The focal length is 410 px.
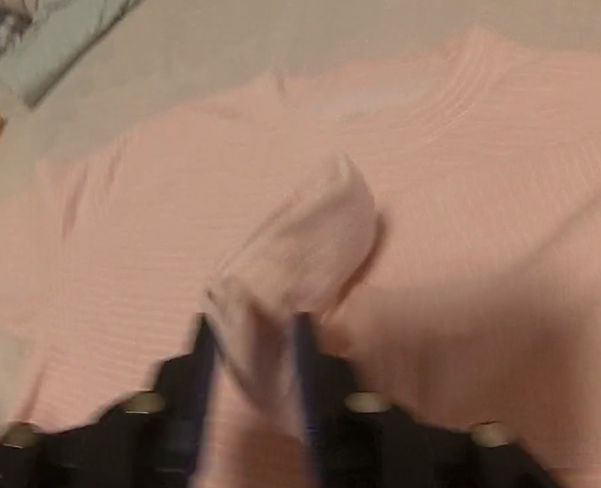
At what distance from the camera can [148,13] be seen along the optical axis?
1.278 ft

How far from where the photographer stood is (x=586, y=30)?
178mm

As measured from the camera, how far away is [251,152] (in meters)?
0.222

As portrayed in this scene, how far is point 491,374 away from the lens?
0.440 feet

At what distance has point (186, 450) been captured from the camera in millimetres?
69

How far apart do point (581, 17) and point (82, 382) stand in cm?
36.2

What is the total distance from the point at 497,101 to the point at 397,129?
53 mm

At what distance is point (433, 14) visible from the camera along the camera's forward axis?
226mm

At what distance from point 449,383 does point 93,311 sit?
18.9cm

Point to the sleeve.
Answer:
[300,221]

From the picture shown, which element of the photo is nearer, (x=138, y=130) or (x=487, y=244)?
(x=487, y=244)

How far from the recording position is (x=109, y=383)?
18.9 cm

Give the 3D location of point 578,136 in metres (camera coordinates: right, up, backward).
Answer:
(0.131, 0.047, -0.157)

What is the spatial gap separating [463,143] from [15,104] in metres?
0.554

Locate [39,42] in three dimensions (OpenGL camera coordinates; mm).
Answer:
(-345, 269, -427)

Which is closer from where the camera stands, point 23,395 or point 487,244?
point 487,244

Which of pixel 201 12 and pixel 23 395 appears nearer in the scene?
pixel 23 395

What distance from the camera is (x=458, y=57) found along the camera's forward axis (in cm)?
19.5
